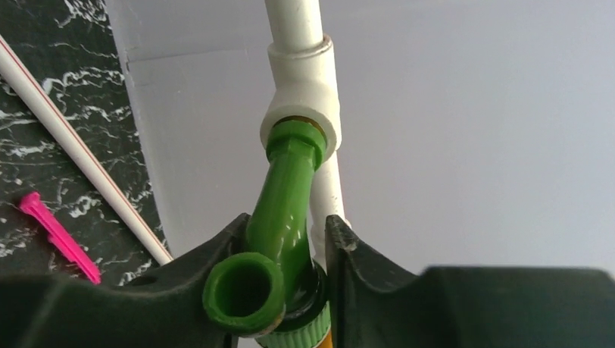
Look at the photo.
Q1. Depth estimate for the surface at (251, 115), please. (in m)
A1. approximately 0.620 m

Q2. What's the distance from my viewpoint to the surface at (348, 170)? (in m)
A2. approximately 0.637 m

Q3. How far are the surface at (251, 115) and the surface at (450, 133) from each other? (in m)
A3. approximately 0.367 m

